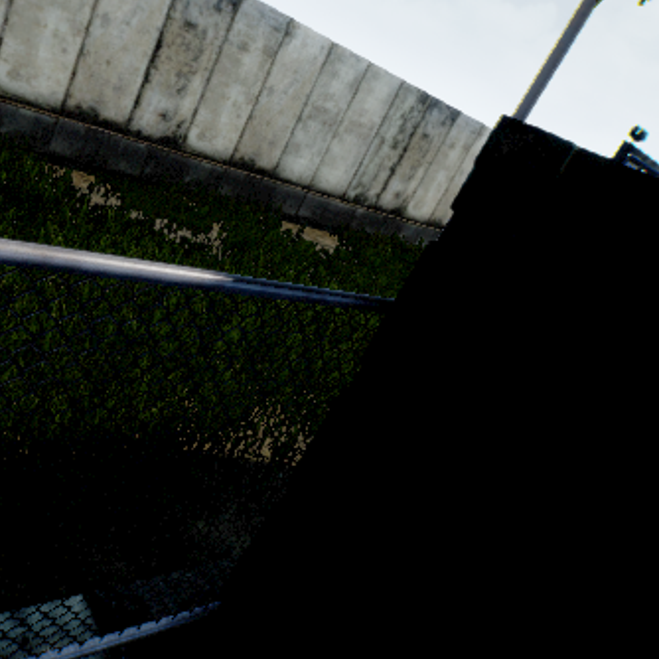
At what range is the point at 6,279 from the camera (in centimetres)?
540

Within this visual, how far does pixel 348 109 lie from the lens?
45.0ft

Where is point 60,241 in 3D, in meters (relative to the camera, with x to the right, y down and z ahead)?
(-3.14, -1.04, 6.89)

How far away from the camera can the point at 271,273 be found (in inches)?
396

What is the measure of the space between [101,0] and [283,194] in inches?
227

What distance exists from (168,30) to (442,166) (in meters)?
8.99

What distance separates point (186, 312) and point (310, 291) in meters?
4.22

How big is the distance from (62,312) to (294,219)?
32.9ft

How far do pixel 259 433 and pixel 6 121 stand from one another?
6814 millimetres

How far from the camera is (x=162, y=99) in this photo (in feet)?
35.0

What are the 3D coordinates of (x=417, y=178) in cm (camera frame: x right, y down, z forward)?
(213, -394, 1668)

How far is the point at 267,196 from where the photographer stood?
44.6 ft

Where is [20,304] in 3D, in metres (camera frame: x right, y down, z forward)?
(-2.62, -0.22, 4.98)

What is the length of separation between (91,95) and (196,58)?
2020 mm

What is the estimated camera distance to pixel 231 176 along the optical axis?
12.6 meters

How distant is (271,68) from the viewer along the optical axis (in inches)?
465

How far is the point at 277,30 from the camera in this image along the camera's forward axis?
11432mm

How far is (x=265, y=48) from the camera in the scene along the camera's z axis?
11477 millimetres
